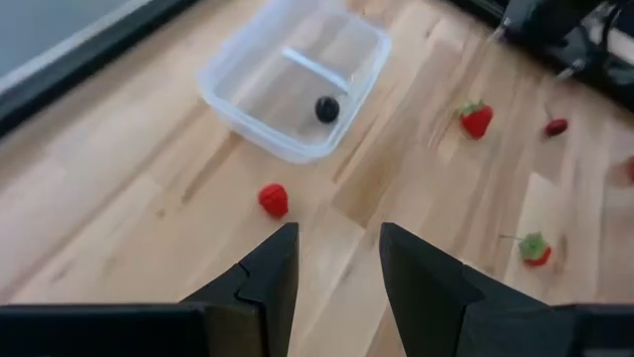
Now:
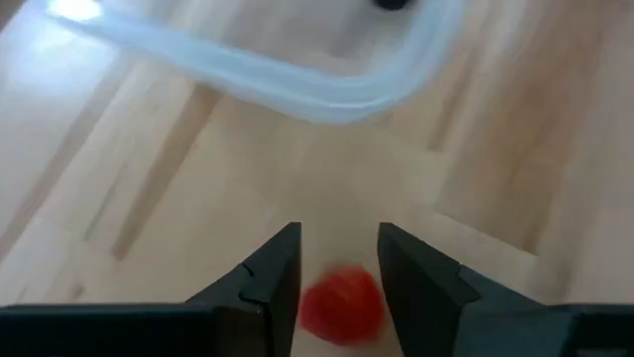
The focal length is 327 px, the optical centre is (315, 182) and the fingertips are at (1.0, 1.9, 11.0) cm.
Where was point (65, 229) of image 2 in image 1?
[157, 183]
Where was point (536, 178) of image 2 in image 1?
[372, 199]
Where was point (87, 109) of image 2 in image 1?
[174, 130]
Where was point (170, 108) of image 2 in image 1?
[216, 140]
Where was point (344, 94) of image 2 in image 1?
[300, 151]
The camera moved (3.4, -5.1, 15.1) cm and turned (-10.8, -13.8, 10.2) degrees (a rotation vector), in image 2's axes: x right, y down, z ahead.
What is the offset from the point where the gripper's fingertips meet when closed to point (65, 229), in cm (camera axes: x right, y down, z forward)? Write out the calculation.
Match in image 1: (157, 183)
Lens distortion: small
Corrected for the turn = (157, 183) rotated by (10.8, 13.8, -10.2) degrees = (242, 143)
Shift in x = 242 − 65 = 177 px
Pixels from centre = 242 − 315 = -73 px
Depth = (focal length × move right − pixels from centre × move ahead) / shift = (327 × 3.4 − (-73) × 15.1) / 177 = (1111.8 − (-1102.3)) / 177 = 2214.1 / 177 = 12.5 cm
Right of the camera = (x − centre x) × depth / focal length = (65 − 315) × 12.5 / 327 = -9.6 cm
Down from the camera = (y − centre y) × depth / focal length = (229 − 182) × 12.5 / 327 = 1.8 cm
Offset = (right, down, depth) − fingertips = (-9.6, 1.8, 12.5) − (1.0, 1.9, 11.0) = (-10.6, -0.1, 1.5) cm
If I closed now, would that point be between the fingertips? no
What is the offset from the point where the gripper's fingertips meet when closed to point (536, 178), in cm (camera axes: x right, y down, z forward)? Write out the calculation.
Match in image 1: (372, 199)
Lens distortion: small
Corrected for the turn = (372, 199) rotated by (10.8, 13.8, -10.2) degrees = (456, 117)
Shift in x = 456 − 536 = -80 px
Pixels from centre = 456 − 315 = 141 px
Depth = (focal length × move right − pixels from centre × move ahead) / shift = (327 × 3.4 − 141 × 15.1) / (-80) = (1111.8 − 2129.1) / (-80) = -1017.3 / (-80) = 12.7 cm
Right of the camera = (x − centre x) × depth / focal length = (536 − 315) × 12.7 / 327 = 8.6 cm
Down from the camera = (y − centre y) × depth / focal length = (178 − 182) × 12.7 / 327 = -0.2 cm
Offset = (right, down, depth) − fingertips = (8.6, -0.2, 12.7) − (1.0, 1.9, 11.0) = (7.6, -2.1, 1.7) cm
If I closed now, would that point be between the fingertips? no
